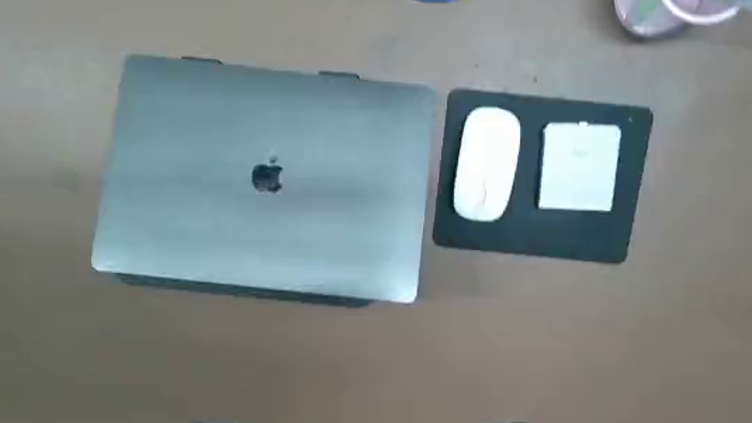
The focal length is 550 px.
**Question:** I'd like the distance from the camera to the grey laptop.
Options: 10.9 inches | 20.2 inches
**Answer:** 20.2 inches

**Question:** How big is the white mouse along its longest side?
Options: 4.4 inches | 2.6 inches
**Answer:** 4.4 inches

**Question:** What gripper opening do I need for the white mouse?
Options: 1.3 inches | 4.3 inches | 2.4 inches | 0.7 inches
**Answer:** 2.4 inches

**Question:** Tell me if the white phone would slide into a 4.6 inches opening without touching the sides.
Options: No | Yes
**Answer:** Yes

